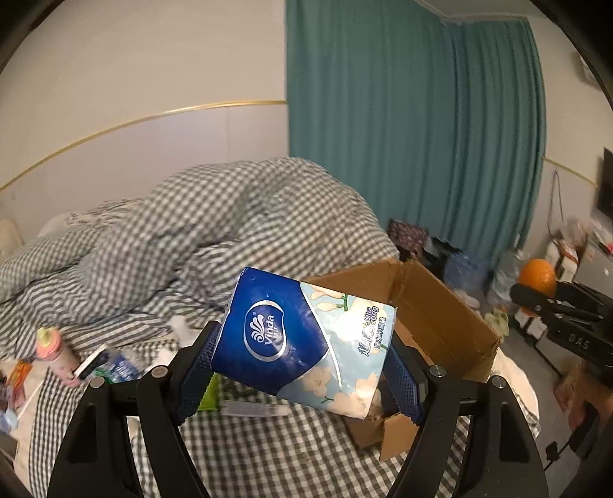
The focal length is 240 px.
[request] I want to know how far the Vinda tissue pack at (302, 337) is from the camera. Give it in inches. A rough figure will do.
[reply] 4 in, roughly.
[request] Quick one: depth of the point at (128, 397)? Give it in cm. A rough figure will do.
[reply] 6 cm.
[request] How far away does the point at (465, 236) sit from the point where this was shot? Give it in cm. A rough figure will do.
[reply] It's 188 cm away.
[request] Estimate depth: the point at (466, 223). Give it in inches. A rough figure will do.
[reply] Somewhere near 72 in.
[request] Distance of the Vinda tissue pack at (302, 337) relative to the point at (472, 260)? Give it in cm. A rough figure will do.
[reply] Roughly 193 cm.
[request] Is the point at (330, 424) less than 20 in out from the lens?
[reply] Yes.
